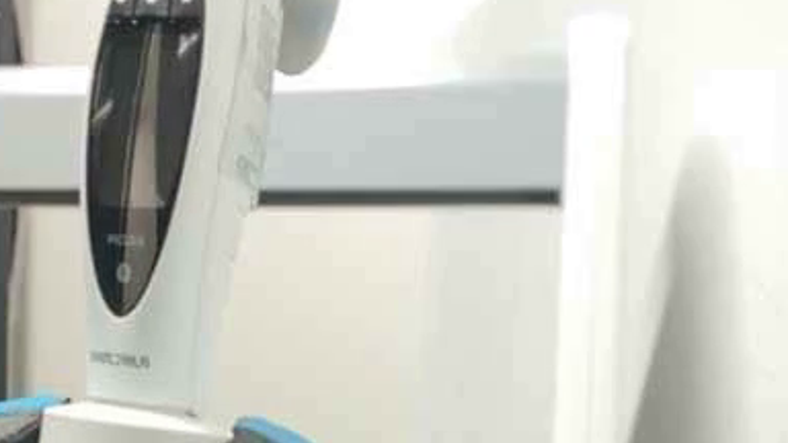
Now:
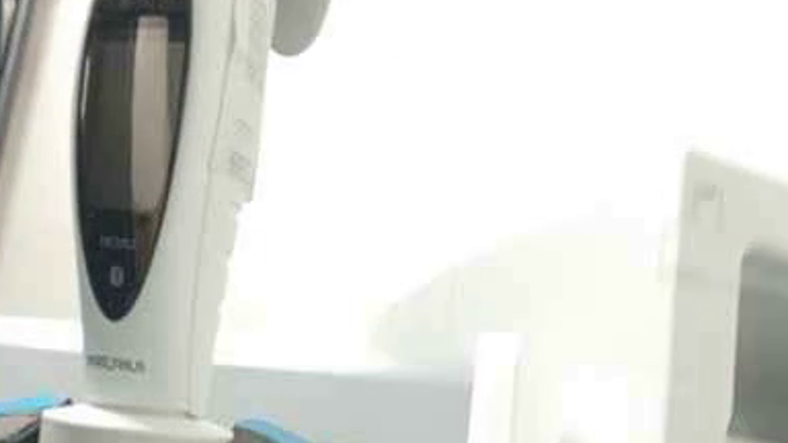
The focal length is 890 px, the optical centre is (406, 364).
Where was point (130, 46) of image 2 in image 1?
moved
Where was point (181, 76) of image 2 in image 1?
moved
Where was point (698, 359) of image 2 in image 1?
out of view
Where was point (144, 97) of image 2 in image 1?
moved
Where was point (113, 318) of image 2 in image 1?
moved
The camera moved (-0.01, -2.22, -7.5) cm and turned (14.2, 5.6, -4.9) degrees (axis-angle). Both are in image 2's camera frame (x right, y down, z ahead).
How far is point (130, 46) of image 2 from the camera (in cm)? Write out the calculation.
Same point in image 1: it moved, so can't triangulate
Depth ≈ 11.8 cm
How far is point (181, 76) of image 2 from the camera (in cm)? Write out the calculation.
Same point in image 1: it moved, so can't triangulate
Depth ≈ 11.9 cm
